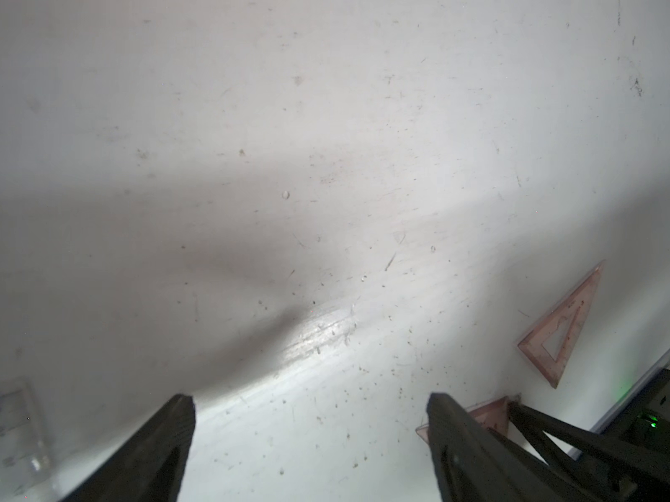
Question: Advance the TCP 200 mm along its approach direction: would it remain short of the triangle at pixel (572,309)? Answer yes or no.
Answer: no

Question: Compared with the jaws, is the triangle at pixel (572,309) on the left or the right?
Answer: right

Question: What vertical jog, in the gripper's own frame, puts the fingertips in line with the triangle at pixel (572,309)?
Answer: down: 60 mm

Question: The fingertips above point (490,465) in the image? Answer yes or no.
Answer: yes

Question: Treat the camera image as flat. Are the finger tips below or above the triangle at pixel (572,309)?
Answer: below

